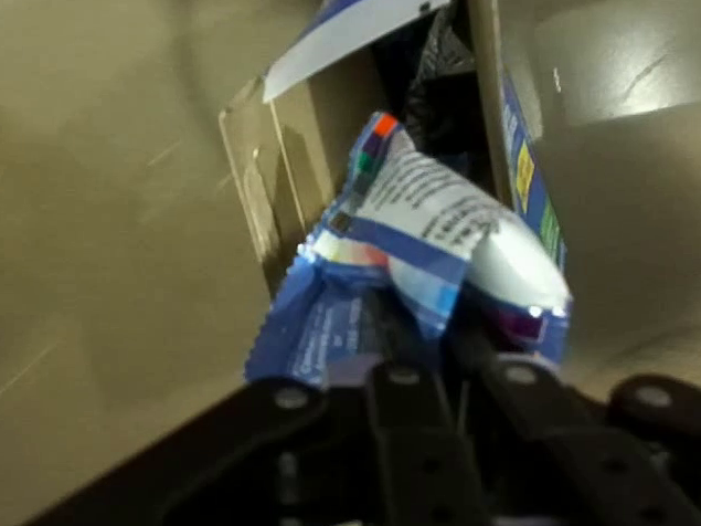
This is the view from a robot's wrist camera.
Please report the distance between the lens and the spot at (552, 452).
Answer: Approximately 10.7 cm.
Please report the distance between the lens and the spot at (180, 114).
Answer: Approximately 45.8 cm.
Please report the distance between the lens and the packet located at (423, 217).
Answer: Approximately 15.8 cm.
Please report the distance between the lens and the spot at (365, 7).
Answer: Approximately 22.3 cm.
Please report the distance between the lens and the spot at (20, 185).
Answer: Approximately 49.9 cm.
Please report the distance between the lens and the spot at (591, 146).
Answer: Approximately 42.3 cm.
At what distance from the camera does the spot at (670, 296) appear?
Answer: Approximately 44.7 cm.
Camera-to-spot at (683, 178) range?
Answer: Approximately 42.1 cm.
